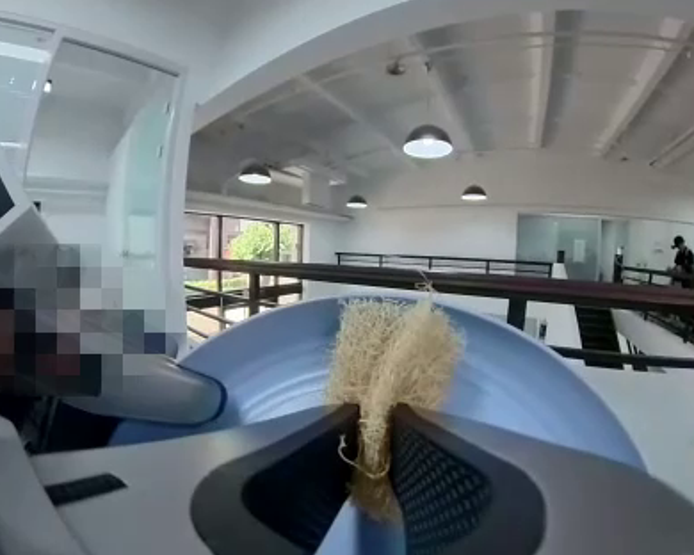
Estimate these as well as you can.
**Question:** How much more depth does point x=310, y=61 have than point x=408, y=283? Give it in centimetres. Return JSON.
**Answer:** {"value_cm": 34}

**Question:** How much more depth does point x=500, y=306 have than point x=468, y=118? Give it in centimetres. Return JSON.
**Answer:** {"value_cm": 154}

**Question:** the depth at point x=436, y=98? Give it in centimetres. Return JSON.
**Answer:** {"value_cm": 367}

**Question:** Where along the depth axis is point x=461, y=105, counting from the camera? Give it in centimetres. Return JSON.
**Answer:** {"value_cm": 393}

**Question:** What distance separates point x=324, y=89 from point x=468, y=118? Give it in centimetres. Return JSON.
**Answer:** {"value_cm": 268}

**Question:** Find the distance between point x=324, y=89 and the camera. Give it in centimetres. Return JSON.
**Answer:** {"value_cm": 369}

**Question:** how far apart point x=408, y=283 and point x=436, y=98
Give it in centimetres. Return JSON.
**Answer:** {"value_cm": 410}

